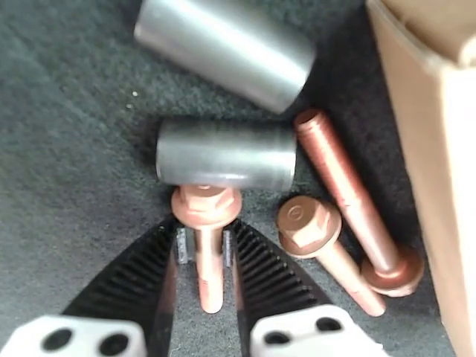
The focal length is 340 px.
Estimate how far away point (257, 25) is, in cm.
7.7
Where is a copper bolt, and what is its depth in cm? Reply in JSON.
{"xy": [209, 274], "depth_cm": 12.8}
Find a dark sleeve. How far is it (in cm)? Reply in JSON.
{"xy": [227, 157], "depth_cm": 9.4}
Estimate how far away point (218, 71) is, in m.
0.081
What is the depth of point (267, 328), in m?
0.075
